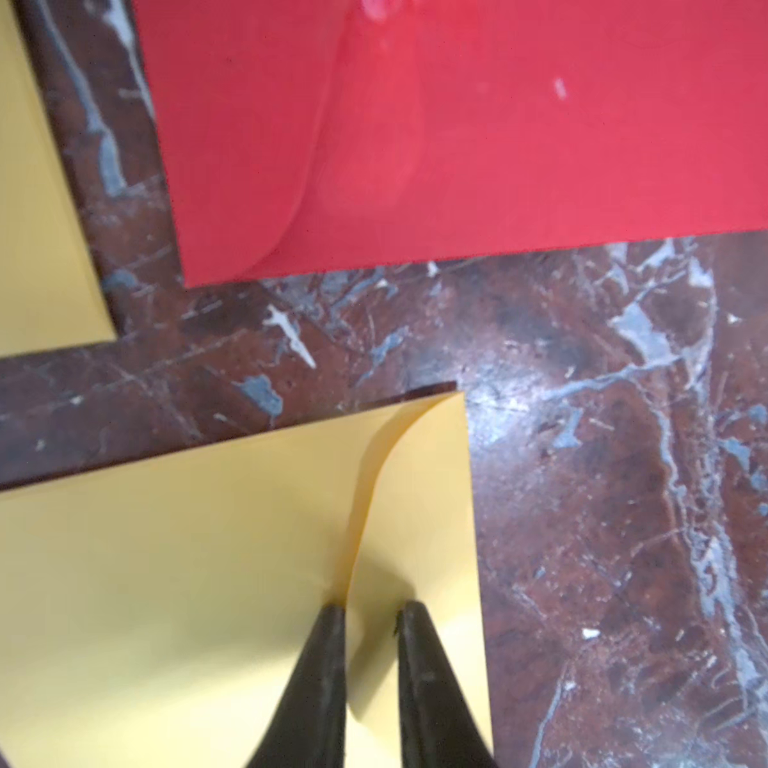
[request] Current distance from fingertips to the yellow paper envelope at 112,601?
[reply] ~2.1 inches
